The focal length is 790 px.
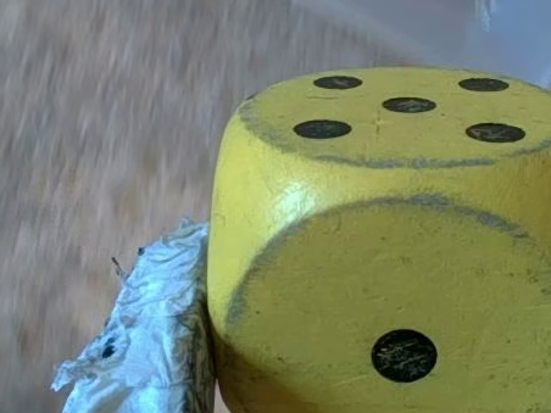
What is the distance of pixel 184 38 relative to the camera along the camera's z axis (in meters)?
0.365

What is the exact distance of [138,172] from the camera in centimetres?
39.5

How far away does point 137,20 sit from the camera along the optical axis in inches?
14.25

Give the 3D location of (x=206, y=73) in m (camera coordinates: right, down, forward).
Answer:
(-0.031, -0.059, 0.371)

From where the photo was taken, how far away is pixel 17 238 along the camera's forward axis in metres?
0.417

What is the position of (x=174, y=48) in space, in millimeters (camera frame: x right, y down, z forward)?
(-44, -70, 367)

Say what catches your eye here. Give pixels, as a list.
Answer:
- yellow die (405, 275)

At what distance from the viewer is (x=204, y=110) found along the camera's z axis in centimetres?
37.9

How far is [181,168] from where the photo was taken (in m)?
0.393

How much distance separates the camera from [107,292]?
0.429 meters

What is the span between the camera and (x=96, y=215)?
40.7cm
